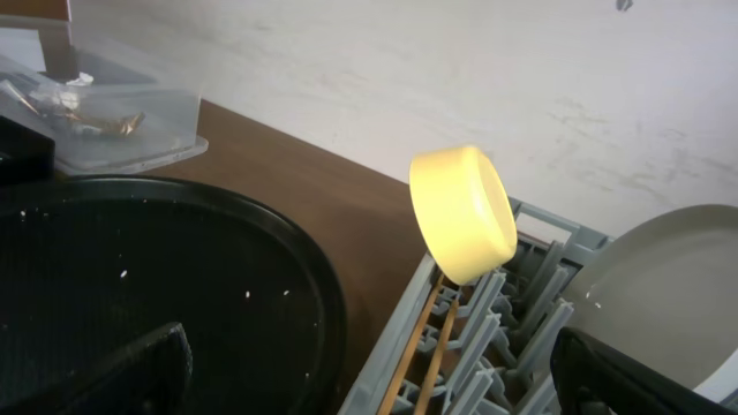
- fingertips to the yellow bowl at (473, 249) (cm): 15.6
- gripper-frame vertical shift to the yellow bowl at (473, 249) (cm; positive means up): -5.1
